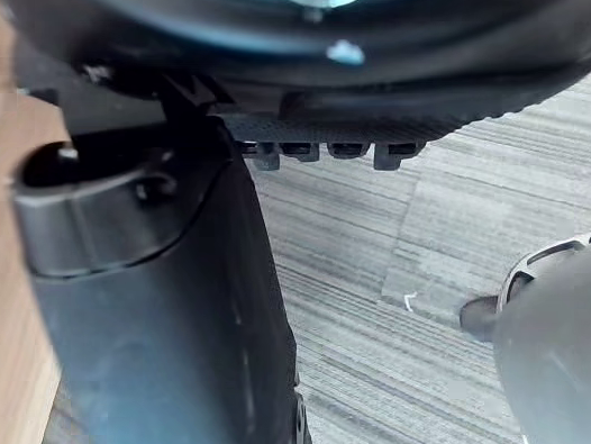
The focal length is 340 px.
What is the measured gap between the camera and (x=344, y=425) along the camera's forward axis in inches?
22.24

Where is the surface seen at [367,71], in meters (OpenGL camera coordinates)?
(0.011, 0.023, -0.052)

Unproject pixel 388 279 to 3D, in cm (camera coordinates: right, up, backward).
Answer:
(15.3, -9.5, -55.9)

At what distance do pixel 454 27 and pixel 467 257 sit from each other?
1.781 ft

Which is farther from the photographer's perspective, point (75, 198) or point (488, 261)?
point (488, 261)

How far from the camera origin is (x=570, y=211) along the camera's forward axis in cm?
48.7

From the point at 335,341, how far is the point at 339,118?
0.56m

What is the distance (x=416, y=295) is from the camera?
0.54 m

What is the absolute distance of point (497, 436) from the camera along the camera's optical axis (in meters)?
0.49

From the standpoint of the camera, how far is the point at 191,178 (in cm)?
4.7

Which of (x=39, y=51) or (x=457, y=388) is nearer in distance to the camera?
(x=39, y=51)

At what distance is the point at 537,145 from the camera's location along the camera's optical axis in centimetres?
50.6

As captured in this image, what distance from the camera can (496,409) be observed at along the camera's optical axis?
19.24 inches

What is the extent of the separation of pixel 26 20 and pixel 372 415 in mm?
632

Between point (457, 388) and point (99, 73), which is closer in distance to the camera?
point (99, 73)

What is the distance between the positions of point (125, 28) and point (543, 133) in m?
0.61

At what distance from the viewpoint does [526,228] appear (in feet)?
1.65

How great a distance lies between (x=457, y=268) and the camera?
0.53 metres

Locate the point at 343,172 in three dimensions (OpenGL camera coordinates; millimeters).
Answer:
(84, 87, -597)

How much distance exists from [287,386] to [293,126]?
0.05 metres

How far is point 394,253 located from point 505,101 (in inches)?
20.36
